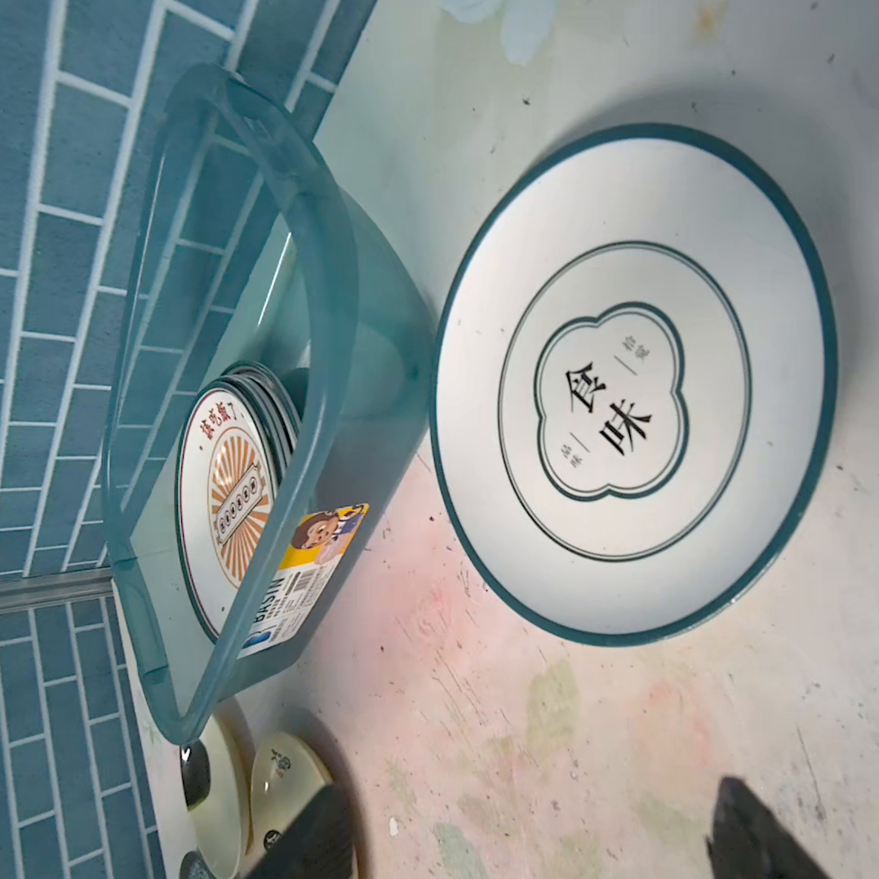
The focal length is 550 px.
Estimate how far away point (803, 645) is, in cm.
18.6
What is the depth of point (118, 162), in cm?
37.8
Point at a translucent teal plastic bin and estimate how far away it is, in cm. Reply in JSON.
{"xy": [288, 310], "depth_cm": 42.0}
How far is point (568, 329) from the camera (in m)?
0.244
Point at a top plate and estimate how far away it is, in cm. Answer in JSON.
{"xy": [636, 398], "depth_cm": 22.4}
